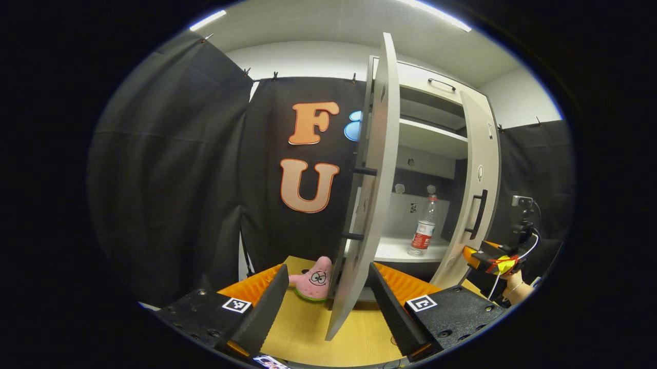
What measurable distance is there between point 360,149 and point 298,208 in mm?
589

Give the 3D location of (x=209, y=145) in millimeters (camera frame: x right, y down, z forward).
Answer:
(-577, -230, 625)

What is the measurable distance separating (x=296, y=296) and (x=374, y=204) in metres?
0.612

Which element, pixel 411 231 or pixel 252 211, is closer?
pixel 411 231

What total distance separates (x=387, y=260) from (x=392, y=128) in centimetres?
41.8

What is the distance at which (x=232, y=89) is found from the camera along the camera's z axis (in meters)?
0.711

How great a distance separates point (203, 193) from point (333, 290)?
2.363 ft

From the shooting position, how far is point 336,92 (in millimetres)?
884

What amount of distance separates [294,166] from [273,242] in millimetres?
530

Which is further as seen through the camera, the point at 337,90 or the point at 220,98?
the point at 337,90

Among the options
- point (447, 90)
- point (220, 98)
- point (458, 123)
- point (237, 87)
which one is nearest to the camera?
point (447, 90)

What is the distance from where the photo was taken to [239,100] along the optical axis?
2.570 ft

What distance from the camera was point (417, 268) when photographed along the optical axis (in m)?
0.596

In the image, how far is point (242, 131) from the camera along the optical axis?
0.833 m

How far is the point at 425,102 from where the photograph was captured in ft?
1.519

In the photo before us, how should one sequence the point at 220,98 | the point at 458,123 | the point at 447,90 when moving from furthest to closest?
the point at 220,98, the point at 458,123, the point at 447,90

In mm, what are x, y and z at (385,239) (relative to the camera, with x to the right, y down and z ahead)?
(225, 234, 587)

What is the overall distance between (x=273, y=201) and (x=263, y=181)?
14.7 centimetres

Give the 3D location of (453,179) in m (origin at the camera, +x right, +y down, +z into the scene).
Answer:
(0.630, -0.043, 0.643)

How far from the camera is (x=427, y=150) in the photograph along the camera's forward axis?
0.647 m

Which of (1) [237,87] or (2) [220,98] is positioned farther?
(1) [237,87]

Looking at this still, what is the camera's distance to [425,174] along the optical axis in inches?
26.53

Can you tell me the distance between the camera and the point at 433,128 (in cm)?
41.4
